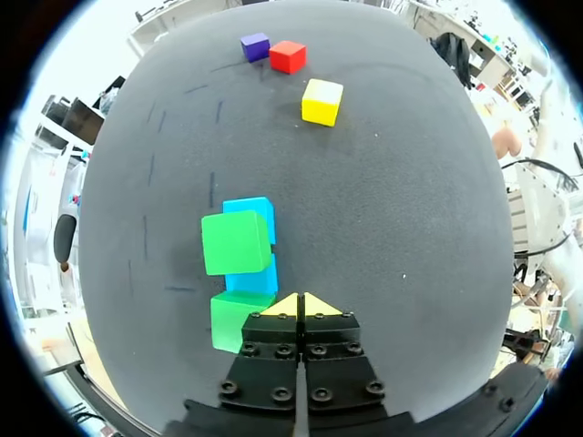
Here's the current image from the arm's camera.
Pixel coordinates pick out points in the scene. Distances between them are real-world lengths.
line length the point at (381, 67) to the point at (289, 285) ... 28.3 centimetres.
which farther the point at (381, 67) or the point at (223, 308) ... The point at (381, 67).
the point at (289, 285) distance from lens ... 14.2 centimetres.
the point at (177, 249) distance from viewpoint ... 14.6 centimetres.
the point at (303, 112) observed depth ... 14.9 centimetres.
